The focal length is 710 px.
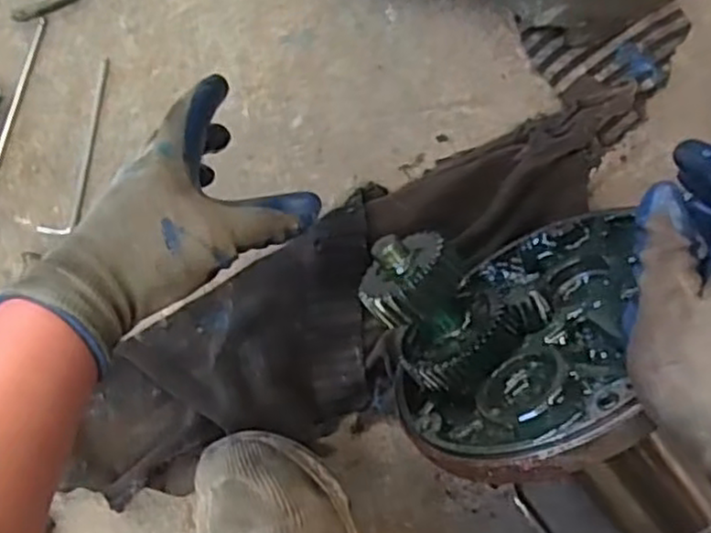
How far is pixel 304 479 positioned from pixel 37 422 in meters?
0.254

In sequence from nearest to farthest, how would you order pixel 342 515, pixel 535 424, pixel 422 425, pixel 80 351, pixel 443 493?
pixel 80 351, pixel 535 424, pixel 422 425, pixel 342 515, pixel 443 493

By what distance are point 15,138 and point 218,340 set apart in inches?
9.74

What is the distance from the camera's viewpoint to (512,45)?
604 mm

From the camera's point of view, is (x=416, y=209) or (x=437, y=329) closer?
(x=437, y=329)

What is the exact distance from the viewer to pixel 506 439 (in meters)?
0.417

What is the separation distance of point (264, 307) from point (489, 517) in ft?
0.785

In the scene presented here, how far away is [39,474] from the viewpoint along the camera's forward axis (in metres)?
0.286

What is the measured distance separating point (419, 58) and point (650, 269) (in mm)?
305

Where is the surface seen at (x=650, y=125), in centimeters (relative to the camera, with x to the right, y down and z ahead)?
(23.2, -11.3, 59.7)

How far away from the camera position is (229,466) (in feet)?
1.599

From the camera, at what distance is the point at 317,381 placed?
569mm

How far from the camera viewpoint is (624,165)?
1.977 ft

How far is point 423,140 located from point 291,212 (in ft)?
0.810

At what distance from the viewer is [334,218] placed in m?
0.554

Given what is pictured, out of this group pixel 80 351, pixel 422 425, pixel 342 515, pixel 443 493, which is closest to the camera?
pixel 80 351

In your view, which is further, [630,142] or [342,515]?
[630,142]

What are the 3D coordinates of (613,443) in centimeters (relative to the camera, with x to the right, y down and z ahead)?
(13.1, 9.1, 38.6)

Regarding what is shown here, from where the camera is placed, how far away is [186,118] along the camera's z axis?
393mm

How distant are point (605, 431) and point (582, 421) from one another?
1.1cm

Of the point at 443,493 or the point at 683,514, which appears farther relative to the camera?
the point at 443,493

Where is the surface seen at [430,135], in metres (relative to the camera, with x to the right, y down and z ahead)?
(0.060, -0.108, 0.596)

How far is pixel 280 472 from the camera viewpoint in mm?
493
